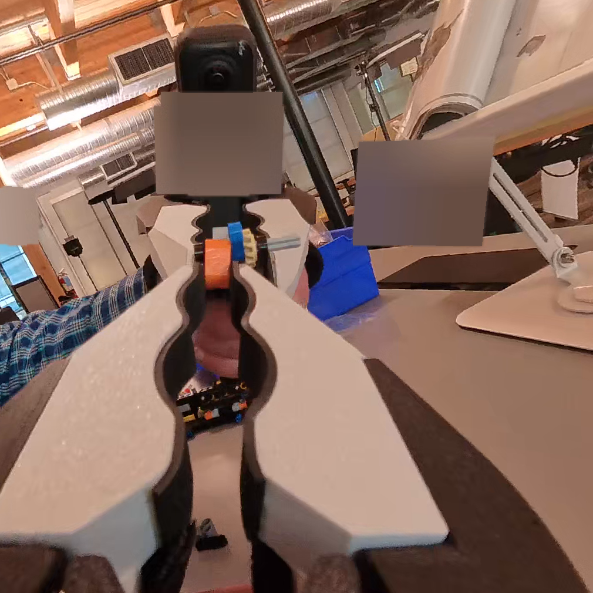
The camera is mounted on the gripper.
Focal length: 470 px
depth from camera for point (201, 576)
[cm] 27.9 cm
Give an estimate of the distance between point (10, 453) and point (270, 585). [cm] 23.3 cm
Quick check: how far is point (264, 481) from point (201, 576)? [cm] 26.1 cm
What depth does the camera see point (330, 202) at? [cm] 132.7 cm
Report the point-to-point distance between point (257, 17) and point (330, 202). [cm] 49.5 cm
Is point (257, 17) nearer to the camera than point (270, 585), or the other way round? point (270, 585)
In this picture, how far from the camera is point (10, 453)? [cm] 6.6 cm
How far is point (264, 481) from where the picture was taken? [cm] 7.0 cm
